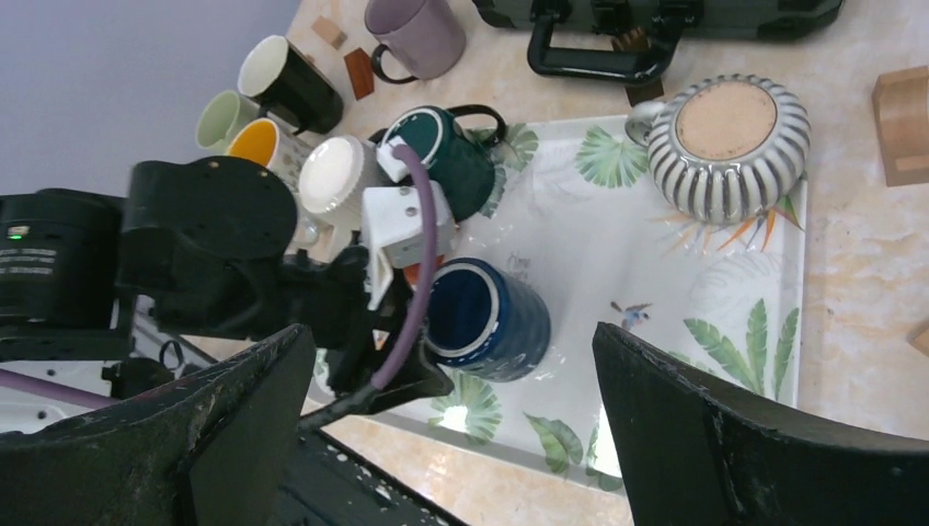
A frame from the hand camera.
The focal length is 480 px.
Input: From the middle of the image, which direction, left or right, should a sideways sweep go so that it reaches the border having never met the mug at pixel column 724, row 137?
Output: Left.
Input: Should someone behind the camera, looking the same way, grab the mug with their left or right hand if they want to reach across their body?
Output: Left.
